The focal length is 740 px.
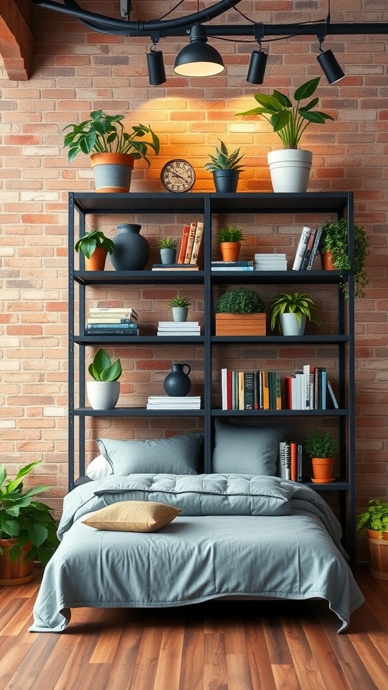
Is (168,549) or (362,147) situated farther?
(362,147)

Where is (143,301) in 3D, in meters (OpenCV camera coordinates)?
(-0.31, -0.27, 4.59)

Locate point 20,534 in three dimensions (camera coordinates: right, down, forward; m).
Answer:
(-0.95, 1.04, 4.05)

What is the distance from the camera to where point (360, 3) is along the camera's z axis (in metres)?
4.55

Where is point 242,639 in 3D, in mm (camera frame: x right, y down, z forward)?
(203, 1240, 3105)

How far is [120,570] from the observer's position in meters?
3.19

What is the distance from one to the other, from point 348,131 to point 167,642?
125 inches

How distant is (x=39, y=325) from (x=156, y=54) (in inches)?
68.4

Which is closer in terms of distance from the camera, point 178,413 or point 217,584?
point 217,584

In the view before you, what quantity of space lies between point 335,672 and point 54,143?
11.1ft

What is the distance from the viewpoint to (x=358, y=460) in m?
4.54

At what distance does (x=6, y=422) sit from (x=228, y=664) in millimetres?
2267

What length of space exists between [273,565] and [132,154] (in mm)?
2481

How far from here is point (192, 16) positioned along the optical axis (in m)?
3.97

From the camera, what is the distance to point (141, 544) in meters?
3.24

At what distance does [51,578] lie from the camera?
10.5 feet

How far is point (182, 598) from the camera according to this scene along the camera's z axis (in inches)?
125

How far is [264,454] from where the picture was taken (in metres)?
4.20

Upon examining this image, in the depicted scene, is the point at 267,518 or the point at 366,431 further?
the point at 366,431

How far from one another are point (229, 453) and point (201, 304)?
960mm

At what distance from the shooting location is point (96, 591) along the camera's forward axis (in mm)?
3174
